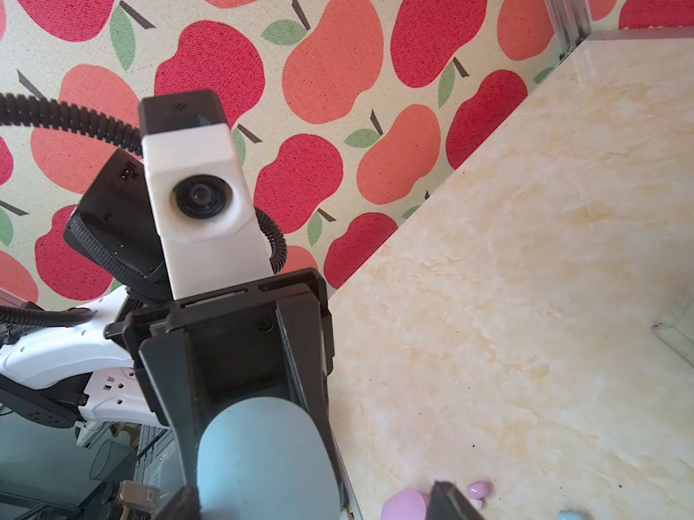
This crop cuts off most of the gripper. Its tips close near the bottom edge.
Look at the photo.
Query: In this wrist-cam shot, should you move up or down to point straight at the lilac case at [405, 514]? Answer in a sentence.
Result: Camera frame says down.
Query: Lateral shift needed to align the end effector with the lilac case at [405, 514]? A rough figure will do. Tell me briefly.
Result: 101 millimeters right, roughly.
Query: Still short of the lilac case at [405, 514] after the jaws advance 100 millimeters straight ahead?
Result: yes
